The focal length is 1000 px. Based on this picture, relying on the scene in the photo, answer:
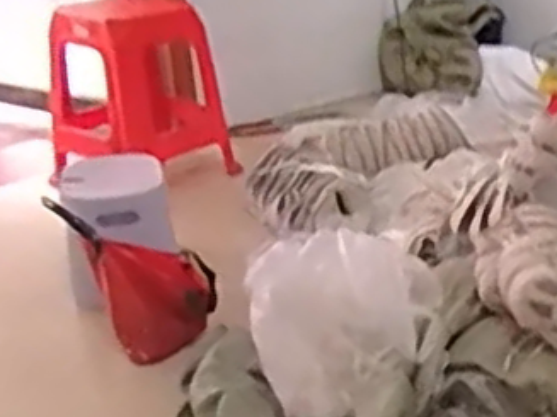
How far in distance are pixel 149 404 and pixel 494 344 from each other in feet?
2.544

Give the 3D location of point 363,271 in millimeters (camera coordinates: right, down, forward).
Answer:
(148, 110, 1758)

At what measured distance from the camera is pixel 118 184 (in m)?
2.449

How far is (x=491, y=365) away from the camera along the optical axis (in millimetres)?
1611

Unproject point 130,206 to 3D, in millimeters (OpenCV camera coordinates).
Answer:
(-330, -1, 2379)

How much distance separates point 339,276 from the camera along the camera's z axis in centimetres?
177.1

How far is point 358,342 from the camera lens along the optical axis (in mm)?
1707

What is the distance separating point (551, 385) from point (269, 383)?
1.571 ft

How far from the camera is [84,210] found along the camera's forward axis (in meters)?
2.356

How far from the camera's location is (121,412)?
6.727 feet

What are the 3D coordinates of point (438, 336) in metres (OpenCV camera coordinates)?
(0.275, 0.221, 1.710)

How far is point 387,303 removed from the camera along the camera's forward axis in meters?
1.733

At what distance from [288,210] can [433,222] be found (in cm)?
53.6

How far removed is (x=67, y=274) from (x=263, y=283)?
0.845 meters

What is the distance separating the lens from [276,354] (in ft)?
5.713

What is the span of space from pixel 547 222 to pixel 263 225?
1.097m

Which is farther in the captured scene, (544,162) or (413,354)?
(544,162)

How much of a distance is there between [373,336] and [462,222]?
52.2 cm

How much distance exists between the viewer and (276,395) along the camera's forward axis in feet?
5.551
